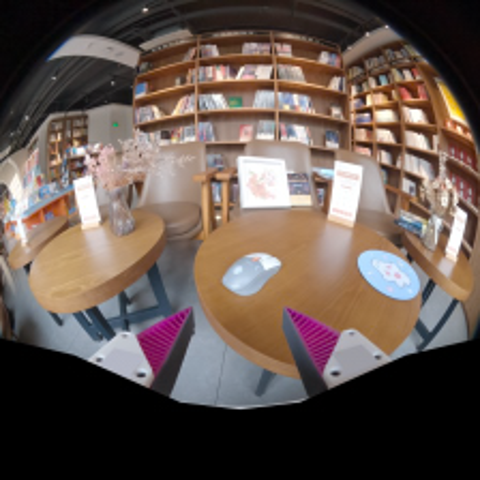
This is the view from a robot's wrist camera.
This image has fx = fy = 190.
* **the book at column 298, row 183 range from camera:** 106.6 centimetres
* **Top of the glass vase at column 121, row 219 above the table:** 14.4 centimetres
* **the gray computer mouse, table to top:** 4.2 centimetres
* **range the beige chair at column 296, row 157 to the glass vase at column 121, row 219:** 106.1 centimetres
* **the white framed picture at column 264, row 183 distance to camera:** 99.9 centimetres
